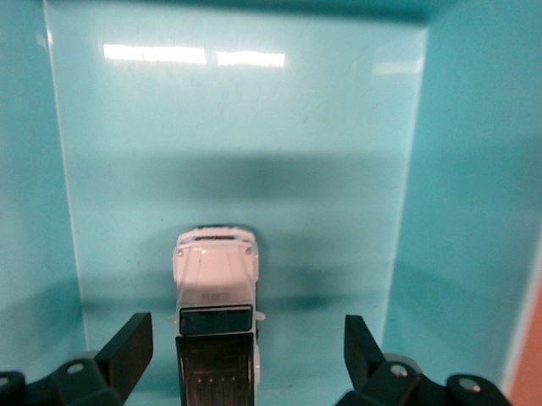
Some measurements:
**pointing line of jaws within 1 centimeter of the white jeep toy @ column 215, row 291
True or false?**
false

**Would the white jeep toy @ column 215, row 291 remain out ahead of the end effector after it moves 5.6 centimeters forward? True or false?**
false

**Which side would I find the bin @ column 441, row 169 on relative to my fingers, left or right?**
Going by the photo, right.

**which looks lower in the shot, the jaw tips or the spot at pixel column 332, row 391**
In the shot, the spot at pixel column 332, row 391 appears lower than the jaw tips.

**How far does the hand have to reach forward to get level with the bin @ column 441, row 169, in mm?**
The bin @ column 441, row 169: 31 millimeters.

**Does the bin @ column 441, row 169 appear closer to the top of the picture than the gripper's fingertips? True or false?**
True.

